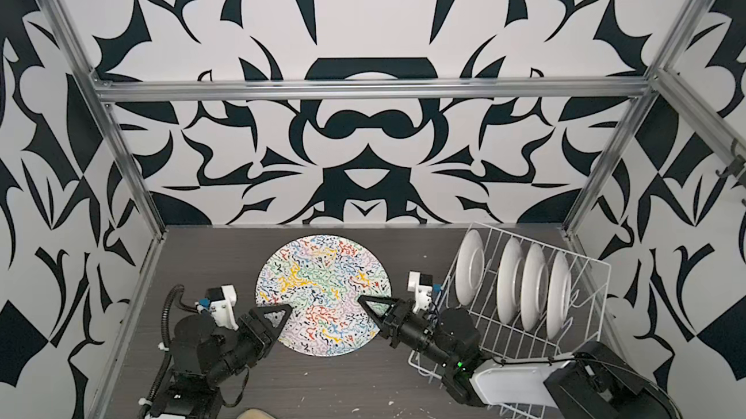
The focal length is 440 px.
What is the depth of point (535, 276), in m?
0.942
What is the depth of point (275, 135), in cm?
107.0
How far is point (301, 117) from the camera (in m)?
1.029
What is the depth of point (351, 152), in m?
1.107
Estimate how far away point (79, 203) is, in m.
0.933
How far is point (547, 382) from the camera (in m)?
0.515
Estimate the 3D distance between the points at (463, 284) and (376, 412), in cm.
34.2
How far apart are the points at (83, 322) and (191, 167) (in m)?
0.458
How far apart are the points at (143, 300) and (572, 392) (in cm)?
100.1
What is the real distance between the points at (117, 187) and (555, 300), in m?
1.064
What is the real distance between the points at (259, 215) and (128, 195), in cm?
34.5
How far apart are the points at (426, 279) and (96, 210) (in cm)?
76.5
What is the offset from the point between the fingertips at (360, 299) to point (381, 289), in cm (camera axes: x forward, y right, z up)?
1.0, 4.0, 1.8
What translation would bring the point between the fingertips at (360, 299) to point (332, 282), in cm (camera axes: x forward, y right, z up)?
1.3, -5.4, 3.2
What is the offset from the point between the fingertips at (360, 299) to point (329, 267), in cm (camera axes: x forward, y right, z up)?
2.6, -6.2, 6.1
